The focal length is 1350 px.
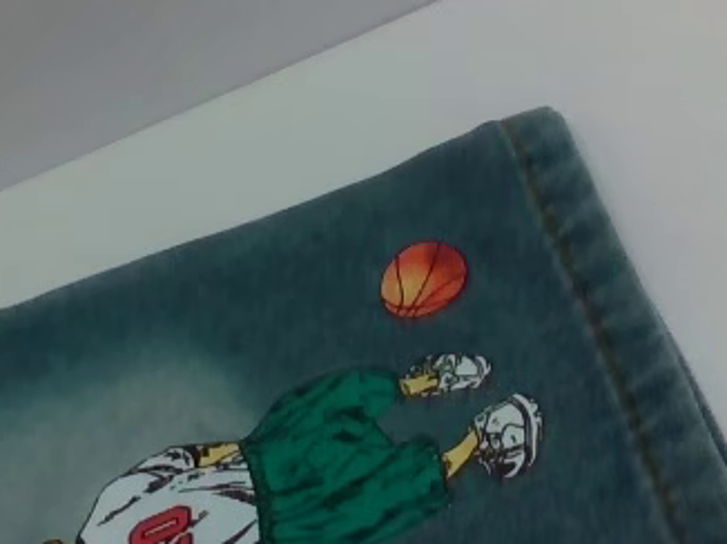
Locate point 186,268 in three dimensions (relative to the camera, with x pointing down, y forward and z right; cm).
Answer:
(-0.1, 45.9, -6.1)

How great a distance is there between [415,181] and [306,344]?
0.219ft

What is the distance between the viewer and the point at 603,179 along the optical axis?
16.14 inches

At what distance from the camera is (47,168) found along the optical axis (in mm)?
536

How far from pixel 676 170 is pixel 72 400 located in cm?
20.3

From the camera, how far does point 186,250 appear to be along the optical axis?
0.47 meters

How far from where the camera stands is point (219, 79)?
20.23 inches

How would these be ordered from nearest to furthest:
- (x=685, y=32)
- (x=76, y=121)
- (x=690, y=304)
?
(x=690, y=304)
(x=685, y=32)
(x=76, y=121)

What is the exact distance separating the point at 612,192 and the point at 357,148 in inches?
3.92

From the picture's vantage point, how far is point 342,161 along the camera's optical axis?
46.7 cm

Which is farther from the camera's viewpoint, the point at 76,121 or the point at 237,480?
the point at 76,121

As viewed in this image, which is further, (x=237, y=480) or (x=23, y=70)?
(x=23, y=70)

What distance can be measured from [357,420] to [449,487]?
3.9 cm

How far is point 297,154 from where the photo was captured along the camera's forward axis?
0.48 m

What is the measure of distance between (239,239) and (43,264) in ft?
0.30

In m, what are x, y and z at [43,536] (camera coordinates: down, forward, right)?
(0.081, 0.407, -0.098)

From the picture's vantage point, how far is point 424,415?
378mm

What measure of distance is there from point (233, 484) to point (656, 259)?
0.14 metres

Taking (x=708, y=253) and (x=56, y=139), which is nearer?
(x=708, y=253)

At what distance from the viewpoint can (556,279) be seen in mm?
388

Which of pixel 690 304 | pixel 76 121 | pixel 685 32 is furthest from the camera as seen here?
pixel 76 121

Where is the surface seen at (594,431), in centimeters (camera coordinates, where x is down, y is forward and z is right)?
(4.1, 35.2, 5.9)

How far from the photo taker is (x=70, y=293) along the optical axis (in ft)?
1.55
